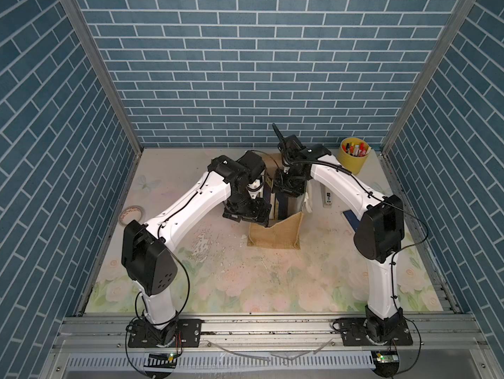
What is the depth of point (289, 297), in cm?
81.9
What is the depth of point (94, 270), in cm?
92.2
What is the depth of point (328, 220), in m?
1.002
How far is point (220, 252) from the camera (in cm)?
91.6
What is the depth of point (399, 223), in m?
0.553
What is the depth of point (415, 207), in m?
1.069
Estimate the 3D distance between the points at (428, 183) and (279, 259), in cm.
62.7
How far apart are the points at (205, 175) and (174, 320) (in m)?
0.395
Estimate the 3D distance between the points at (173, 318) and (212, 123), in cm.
78.0
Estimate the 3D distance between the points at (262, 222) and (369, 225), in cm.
27.0
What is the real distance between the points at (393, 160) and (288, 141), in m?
0.752
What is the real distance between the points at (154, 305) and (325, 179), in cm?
47.9
